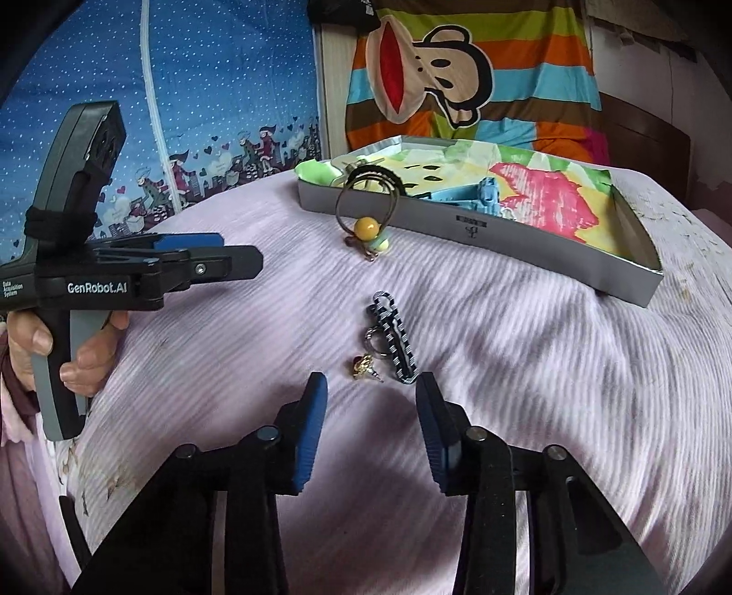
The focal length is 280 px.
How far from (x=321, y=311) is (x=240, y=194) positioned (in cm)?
20.7

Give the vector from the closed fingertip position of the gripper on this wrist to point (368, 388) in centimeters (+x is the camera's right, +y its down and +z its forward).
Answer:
(-0.1, 0.3, 0.5)

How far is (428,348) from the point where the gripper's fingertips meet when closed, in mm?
41

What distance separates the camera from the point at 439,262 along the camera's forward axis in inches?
7.41

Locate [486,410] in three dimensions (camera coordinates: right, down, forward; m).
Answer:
(0.053, 0.046, 0.113)

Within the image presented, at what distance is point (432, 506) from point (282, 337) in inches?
4.63

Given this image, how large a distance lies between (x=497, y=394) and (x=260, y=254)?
0.140 m

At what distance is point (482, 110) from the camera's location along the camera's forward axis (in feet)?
3.353

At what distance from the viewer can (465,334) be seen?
0.148m

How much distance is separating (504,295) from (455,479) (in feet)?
0.392

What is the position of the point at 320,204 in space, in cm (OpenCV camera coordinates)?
(-4.8, -10.3, 26.3)

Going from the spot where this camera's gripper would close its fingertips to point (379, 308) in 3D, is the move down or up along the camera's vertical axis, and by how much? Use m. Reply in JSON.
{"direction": "up", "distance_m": 0.036}

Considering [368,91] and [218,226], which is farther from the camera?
[368,91]

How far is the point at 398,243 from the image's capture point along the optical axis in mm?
211

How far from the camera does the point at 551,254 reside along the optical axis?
0.167 m

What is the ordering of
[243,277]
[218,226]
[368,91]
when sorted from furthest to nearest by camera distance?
1. [368,91]
2. [218,226]
3. [243,277]

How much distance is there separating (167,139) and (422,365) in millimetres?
930

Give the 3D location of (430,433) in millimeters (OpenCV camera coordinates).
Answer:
(21, 42, 87)

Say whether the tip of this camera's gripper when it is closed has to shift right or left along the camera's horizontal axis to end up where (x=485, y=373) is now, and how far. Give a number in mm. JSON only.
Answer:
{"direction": "right", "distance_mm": 56}

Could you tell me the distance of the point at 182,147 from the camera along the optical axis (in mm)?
620

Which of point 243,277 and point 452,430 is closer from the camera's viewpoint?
point 452,430

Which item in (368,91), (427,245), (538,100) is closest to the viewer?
(427,245)

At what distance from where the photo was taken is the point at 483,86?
0.984 m

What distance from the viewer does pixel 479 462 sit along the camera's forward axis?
0.064m

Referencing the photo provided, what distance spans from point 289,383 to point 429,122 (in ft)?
4.343

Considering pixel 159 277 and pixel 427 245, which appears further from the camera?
pixel 427 245

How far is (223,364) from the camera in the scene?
0.427 ft
